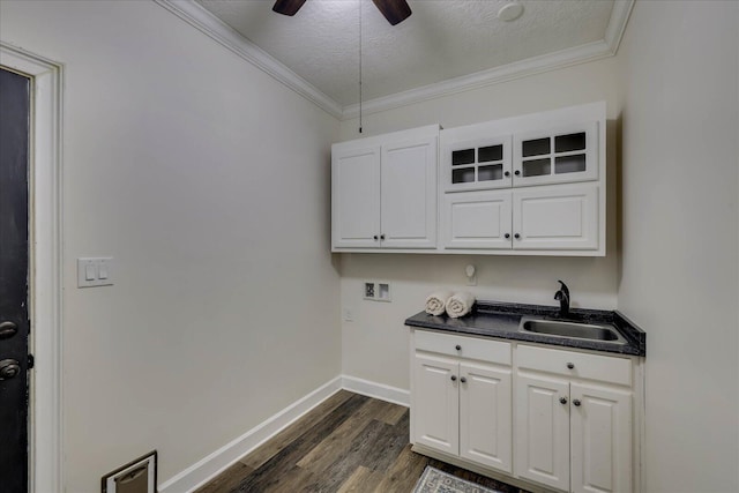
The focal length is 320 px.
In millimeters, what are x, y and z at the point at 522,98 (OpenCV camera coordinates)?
(1107, -1069, 2344)

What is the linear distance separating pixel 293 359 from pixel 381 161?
1.68m

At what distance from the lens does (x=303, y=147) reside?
2.60 m

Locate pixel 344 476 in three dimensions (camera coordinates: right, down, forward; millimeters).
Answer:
(-145, 1346, 1898)

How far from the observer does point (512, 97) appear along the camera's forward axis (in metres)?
2.38

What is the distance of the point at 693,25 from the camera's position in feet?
3.34

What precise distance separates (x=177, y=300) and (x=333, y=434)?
1426 millimetres

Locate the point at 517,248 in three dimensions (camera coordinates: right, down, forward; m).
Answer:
(0.95, 0.01, 2.06)

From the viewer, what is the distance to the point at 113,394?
146 centimetres

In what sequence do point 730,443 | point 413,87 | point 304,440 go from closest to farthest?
point 730,443
point 304,440
point 413,87

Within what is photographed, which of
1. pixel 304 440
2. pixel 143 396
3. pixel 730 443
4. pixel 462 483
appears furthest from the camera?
pixel 304 440

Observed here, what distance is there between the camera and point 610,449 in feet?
5.20

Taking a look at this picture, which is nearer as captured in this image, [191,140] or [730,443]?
[730,443]

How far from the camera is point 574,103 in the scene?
7.16 feet

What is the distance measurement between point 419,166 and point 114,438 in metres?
2.28

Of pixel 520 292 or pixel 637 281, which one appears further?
pixel 520 292

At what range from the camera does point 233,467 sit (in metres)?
1.96

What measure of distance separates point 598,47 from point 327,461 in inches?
123

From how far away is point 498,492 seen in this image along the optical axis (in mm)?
1776

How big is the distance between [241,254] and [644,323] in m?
2.20

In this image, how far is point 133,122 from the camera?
1.52 meters

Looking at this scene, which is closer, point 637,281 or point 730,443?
point 730,443

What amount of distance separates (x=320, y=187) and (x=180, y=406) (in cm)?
182
